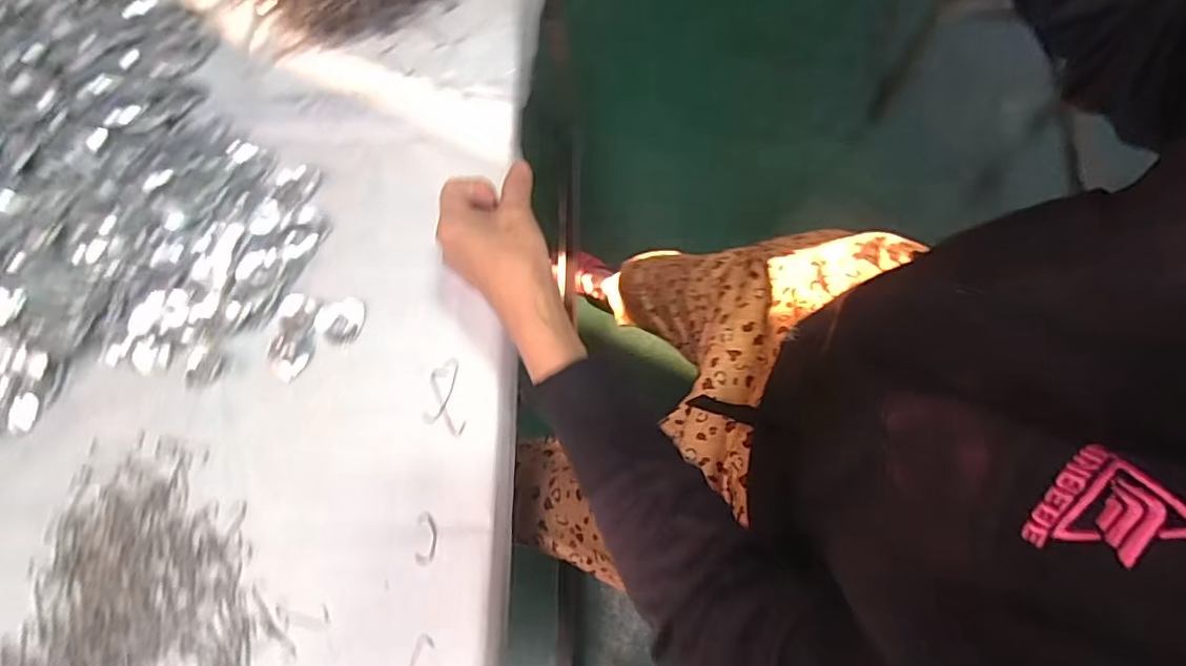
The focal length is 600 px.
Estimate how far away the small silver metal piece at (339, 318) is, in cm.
48.1
